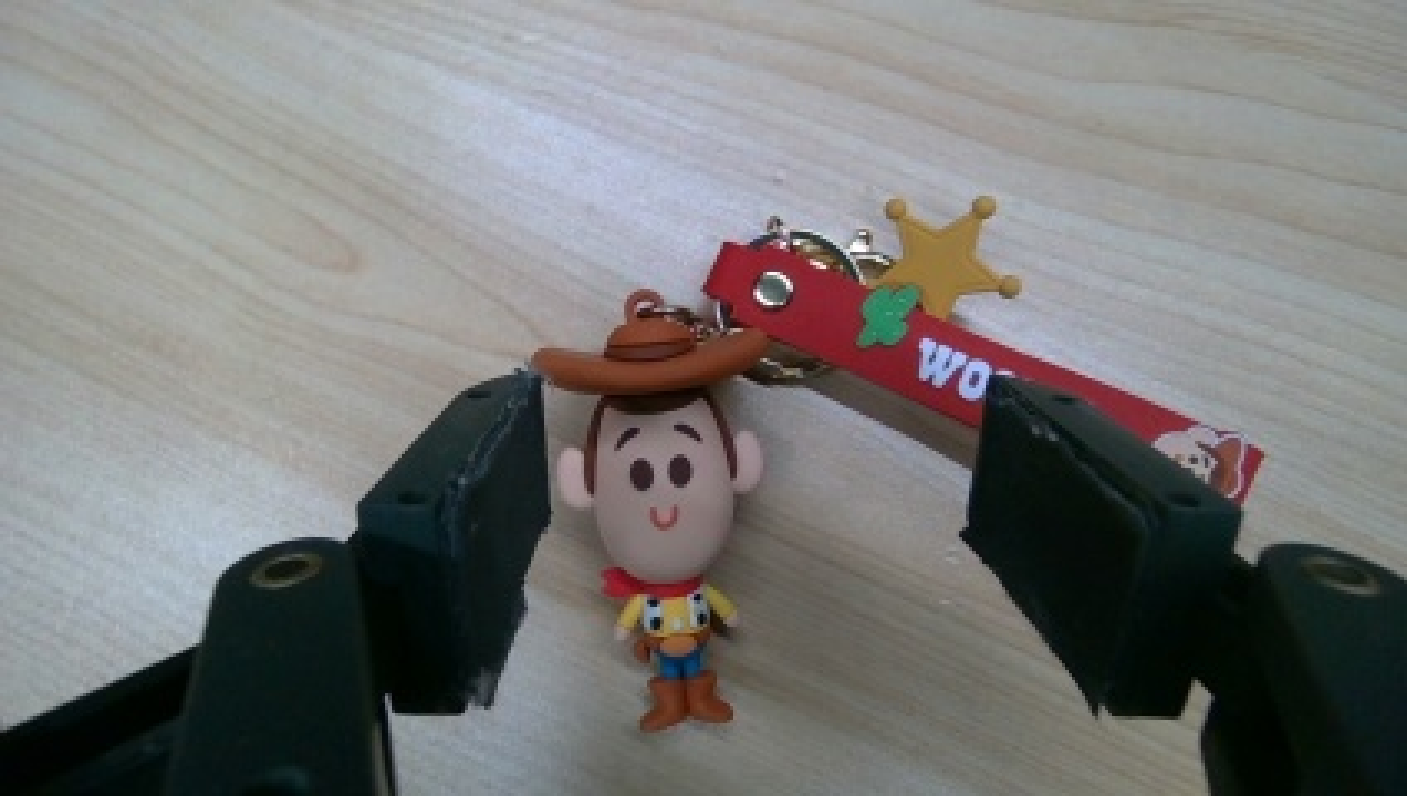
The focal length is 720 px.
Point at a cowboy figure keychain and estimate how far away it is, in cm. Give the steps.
Location: (662, 472)
Endpoints: (637, 294), (726, 719)
Apparent size = √((726 - 637)² + (719 - 294)²) = 434 px
Physical size ≈ 7.7 cm
Distance = focal length × physical size / apparent size = 720 × 7.7 / 434 = 12.8 cm
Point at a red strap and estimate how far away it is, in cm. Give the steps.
Location: (934, 366)
Endpoints: (963, 422), (996, 342)
Apparent size = √((996 - 963)² + (422 - 342)²) = 87 px
Physical size ≈ 1.6 cm
Distance = focal length × physical size / apparent size = 720 × 1.6 / 87 = 13.2 cm
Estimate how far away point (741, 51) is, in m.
0.161
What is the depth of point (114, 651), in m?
0.132
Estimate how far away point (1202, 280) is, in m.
0.154
